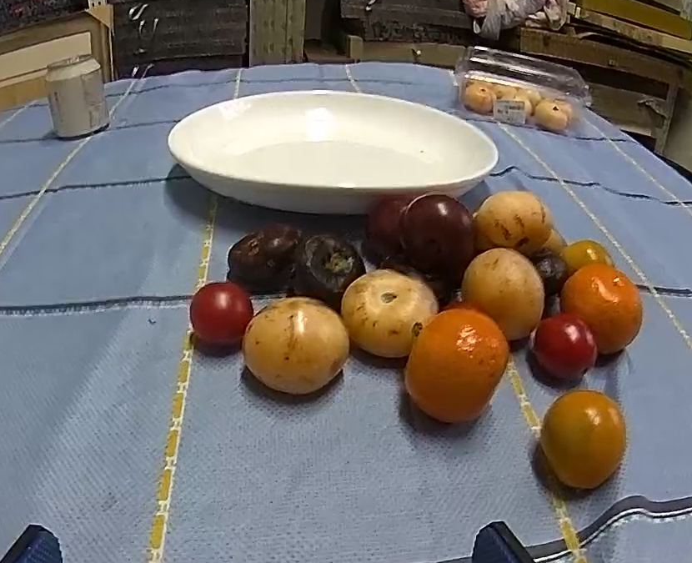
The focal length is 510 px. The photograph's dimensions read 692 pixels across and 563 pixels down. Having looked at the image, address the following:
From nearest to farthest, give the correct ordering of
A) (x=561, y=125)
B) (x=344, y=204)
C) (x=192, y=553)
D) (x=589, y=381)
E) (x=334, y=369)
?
1. (x=192, y=553)
2. (x=334, y=369)
3. (x=589, y=381)
4. (x=344, y=204)
5. (x=561, y=125)

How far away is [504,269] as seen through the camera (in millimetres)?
242

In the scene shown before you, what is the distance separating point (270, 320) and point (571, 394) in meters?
0.127

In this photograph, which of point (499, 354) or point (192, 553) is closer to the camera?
point (192, 553)

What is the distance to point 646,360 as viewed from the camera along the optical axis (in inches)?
10.25

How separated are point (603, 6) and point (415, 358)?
64.67 inches

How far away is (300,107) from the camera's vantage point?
0.494 metres

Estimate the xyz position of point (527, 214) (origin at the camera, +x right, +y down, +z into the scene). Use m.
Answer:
(0.096, -0.038, 0.259)

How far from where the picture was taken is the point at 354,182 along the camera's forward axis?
0.389 metres

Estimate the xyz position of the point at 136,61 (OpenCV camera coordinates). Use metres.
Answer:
(-0.587, -0.688, 1.349)

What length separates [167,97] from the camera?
0.614 meters

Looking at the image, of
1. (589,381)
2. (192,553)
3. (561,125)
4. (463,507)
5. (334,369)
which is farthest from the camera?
(561,125)

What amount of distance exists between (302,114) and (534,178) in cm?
22.9

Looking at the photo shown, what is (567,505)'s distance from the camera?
18.0cm

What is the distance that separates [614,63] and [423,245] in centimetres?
155.7

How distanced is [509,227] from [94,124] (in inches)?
18.06

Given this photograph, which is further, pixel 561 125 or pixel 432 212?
pixel 561 125

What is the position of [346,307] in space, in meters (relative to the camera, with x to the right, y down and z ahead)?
(0.000, 0.012, 0.237)

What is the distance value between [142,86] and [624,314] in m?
0.683

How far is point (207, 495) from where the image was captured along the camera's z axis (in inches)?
6.81

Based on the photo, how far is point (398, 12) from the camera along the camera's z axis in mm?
1374

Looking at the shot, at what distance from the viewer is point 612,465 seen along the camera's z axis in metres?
0.175
